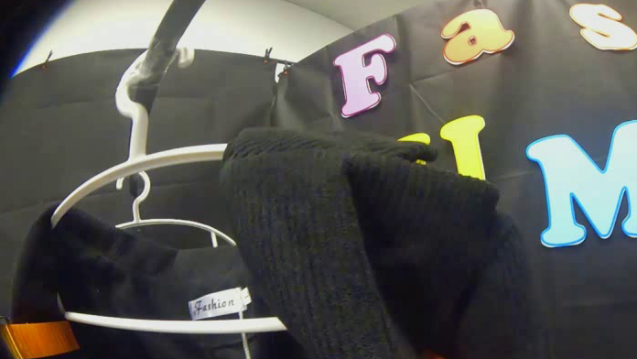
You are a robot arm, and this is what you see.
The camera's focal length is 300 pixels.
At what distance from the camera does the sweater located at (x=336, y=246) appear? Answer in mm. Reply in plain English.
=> The camera sees the sweater located at (x=336, y=246) at a depth of 87 mm.
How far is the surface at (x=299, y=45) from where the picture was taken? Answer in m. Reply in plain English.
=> The distance between the lens and the surface at (x=299, y=45) is 2.452 m.
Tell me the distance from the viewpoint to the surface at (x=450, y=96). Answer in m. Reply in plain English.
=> The surface at (x=450, y=96) has a depth from the camera of 0.728 m.
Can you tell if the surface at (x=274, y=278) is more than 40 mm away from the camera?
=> yes
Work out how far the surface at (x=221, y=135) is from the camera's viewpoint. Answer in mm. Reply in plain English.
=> In camera coordinates, the surface at (x=221, y=135) has a depth of 1274 mm.
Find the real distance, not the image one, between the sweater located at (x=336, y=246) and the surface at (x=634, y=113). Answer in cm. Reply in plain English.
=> The direct distance between the sweater located at (x=336, y=246) and the surface at (x=634, y=113) works out to 73.8 cm.
